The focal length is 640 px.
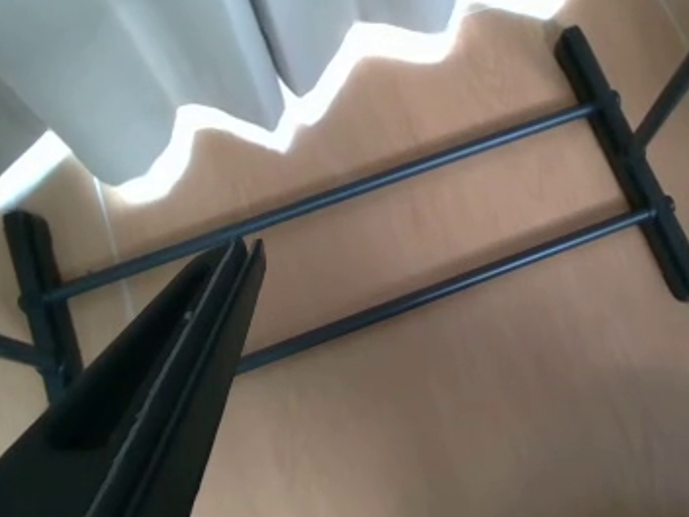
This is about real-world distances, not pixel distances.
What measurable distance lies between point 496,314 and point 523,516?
24.2cm

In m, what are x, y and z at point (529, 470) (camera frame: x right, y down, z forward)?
(0.217, 0.251, 0.726)

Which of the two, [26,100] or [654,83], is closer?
[26,100]

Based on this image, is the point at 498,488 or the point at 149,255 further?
the point at 149,255

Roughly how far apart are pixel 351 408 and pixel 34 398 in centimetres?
37.7

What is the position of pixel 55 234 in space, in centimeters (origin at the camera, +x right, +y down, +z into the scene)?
(-36.5, -3.0, 89.4)

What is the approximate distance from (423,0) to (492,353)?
446 millimetres

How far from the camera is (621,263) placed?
2.582 ft

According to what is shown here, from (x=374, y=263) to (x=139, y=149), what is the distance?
1.083 ft

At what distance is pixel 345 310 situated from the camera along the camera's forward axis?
0.814 m

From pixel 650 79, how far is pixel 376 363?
55.5 centimetres

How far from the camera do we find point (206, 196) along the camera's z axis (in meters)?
0.885

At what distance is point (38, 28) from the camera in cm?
65.7

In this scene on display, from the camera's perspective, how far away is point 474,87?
89.2 cm

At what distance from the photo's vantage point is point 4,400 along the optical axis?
0.832 meters

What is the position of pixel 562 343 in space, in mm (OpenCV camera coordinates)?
(270, 105, 766)

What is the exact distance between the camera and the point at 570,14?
911 millimetres

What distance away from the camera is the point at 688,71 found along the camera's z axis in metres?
0.609

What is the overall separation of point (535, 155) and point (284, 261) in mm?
361

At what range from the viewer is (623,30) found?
2.935ft
